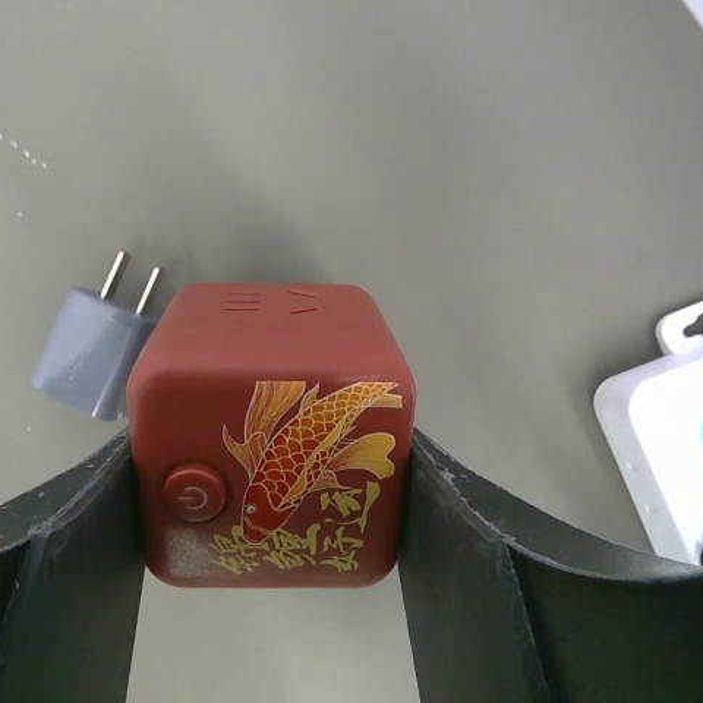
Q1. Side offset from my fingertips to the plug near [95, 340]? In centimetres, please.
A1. My estimate is 5.3 cm to the left.

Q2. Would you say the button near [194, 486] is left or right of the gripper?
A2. Left, as far as I can tell.

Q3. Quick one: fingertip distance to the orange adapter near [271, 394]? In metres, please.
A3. Around 0.045 m to the orange adapter near [271, 394].

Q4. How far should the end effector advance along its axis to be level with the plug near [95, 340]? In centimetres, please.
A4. That'd be 3.1 cm.

